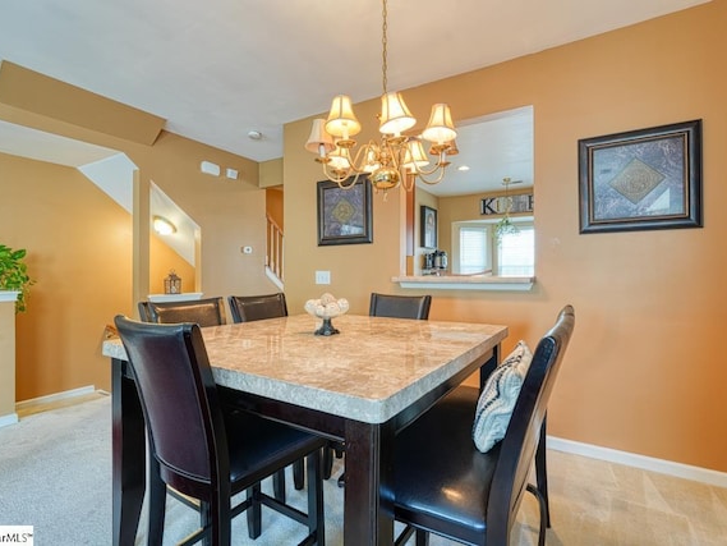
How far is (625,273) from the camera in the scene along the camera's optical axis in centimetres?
213

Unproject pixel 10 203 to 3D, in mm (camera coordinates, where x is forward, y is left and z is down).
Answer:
(3568, 3250, -638)

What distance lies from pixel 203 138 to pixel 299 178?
1.31 meters

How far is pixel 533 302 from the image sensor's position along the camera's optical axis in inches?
95.4

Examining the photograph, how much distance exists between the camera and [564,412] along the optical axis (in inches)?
91.7

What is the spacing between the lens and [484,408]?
1054mm

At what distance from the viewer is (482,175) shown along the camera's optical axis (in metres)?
5.21

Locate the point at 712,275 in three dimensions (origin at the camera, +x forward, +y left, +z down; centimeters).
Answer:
(191, -188, 1)

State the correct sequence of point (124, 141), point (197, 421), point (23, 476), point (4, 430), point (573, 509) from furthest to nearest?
point (124, 141), point (4, 430), point (23, 476), point (573, 509), point (197, 421)

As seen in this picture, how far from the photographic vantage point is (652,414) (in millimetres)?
2071

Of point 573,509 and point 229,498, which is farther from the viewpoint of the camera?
point 573,509

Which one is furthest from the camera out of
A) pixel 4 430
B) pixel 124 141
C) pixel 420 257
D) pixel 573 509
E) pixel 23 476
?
pixel 420 257

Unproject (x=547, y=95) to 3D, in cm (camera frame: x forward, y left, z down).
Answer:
(237, -121, -116)

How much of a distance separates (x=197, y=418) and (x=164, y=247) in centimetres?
408

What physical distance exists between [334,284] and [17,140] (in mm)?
2814

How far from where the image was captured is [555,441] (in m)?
2.35

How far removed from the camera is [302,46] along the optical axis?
2.41 m

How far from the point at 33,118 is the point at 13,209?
3.89 feet

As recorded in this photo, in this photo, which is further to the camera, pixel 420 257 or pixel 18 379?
pixel 420 257

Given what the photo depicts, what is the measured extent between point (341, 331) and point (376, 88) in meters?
2.12

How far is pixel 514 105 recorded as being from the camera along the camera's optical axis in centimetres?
248

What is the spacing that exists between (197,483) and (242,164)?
4185 mm

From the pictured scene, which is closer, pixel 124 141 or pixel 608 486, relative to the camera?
pixel 608 486
